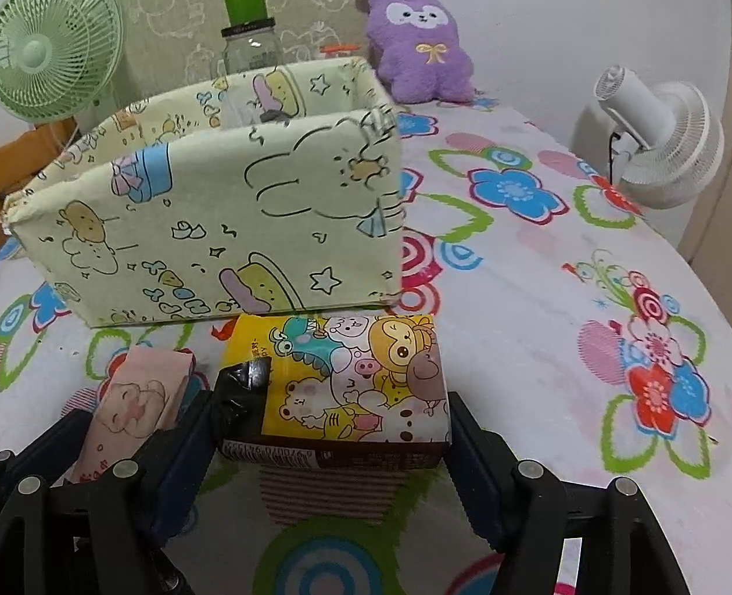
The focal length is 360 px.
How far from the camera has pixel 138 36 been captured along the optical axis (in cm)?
38.0

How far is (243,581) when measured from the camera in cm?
9.0

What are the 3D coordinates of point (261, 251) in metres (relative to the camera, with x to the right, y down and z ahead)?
(-0.043, -0.019, 0.142)

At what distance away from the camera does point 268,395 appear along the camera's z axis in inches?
4.03

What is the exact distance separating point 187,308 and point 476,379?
0.461ft

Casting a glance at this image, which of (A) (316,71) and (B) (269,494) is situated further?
(A) (316,71)

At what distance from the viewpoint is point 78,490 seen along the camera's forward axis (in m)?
0.06

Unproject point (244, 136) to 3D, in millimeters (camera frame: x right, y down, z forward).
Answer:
(-39, -54, 106)

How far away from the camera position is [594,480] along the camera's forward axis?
0.356 feet

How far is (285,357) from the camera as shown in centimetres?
11.0

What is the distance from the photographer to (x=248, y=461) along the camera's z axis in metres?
0.10

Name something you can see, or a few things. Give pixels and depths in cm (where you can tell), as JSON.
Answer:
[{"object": "purple plush toy", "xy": [418, 46], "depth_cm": 38.6}, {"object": "yellow cartoon tissue pack", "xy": [343, 383], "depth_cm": 10.5}, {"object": "white fan", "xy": [662, 139]}]

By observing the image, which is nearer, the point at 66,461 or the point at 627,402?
the point at 66,461

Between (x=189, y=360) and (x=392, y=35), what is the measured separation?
47.6 cm

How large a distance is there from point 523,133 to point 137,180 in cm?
38.2

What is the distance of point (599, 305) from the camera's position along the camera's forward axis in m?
0.17

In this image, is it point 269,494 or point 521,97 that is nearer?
point 269,494

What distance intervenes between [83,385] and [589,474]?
0.25 m
